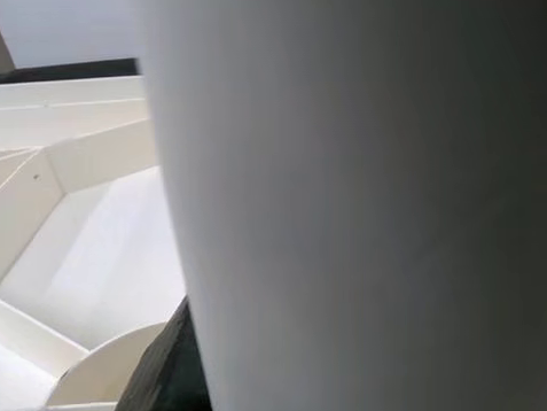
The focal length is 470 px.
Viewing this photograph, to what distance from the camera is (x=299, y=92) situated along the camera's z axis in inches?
1.69

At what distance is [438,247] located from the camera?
0.05 meters

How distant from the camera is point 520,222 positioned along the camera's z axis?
4.4cm

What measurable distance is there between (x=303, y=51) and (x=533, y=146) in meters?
0.02

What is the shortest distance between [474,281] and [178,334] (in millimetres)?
42

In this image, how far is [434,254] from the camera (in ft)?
0.15

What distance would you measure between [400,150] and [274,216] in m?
0.01

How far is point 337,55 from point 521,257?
28 mm

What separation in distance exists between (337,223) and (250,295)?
0.051ft

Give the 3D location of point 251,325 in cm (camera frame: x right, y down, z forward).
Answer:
(-0.3, 1.5, 5.7)

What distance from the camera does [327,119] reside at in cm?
4.3

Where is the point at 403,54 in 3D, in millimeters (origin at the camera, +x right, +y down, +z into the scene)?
(11, -13, 39)

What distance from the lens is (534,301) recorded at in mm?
49

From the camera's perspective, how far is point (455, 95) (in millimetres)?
39

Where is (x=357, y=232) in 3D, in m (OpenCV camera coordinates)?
(0.009, 0.003, 0.047)

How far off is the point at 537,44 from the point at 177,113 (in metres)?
0.04

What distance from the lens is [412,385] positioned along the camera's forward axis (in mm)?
54

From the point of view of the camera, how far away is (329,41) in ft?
0.13
